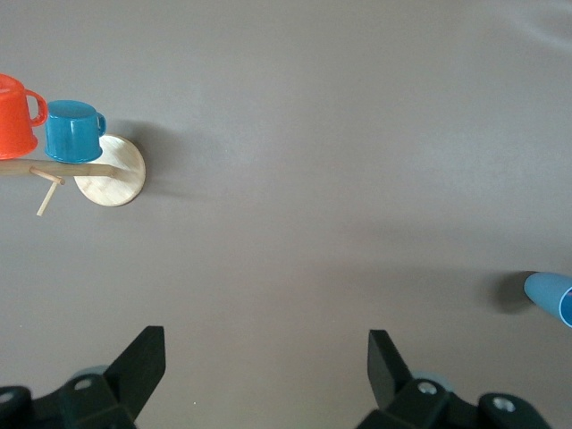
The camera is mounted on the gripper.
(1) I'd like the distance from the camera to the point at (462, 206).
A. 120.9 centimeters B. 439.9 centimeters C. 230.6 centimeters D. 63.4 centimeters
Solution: D. 63.4 centimeters
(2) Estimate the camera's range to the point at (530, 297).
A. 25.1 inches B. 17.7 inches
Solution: A. 25.1 inches
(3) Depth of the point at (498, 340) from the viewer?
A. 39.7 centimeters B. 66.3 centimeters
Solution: B. 66.3 centimeters
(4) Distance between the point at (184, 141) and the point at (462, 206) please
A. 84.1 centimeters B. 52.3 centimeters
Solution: B. 52.3 centimeters
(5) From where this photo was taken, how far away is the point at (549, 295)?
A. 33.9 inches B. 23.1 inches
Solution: B. 23.1 inches
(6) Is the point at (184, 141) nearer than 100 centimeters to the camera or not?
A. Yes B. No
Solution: A. Yes
